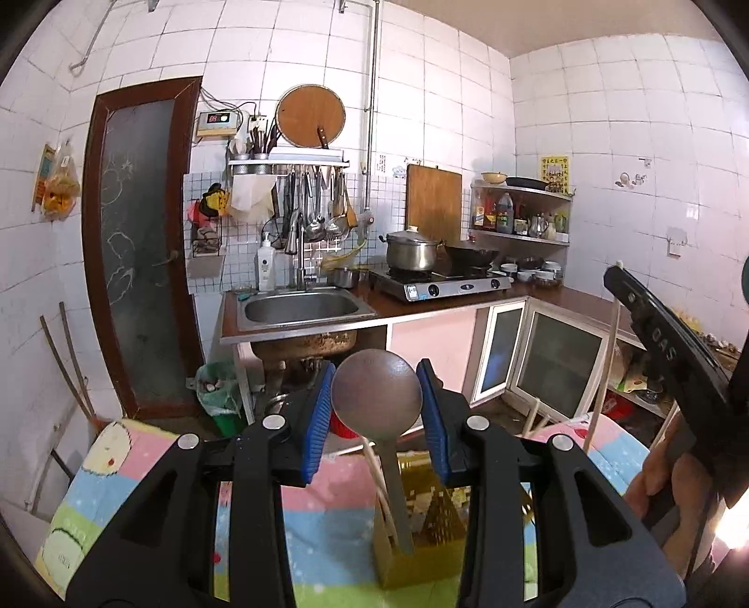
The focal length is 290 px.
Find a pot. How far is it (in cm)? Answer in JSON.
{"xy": [412, 253], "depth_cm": 129.7}
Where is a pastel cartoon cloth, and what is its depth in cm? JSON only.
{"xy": [323, 529], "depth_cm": 28.0}
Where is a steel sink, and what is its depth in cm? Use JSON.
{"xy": [300, 309], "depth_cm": 115.0}
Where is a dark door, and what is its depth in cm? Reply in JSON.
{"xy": [136, 243], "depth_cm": 106.0}
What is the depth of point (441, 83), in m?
1.53
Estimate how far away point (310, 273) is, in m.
1.45
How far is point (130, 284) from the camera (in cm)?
109.2
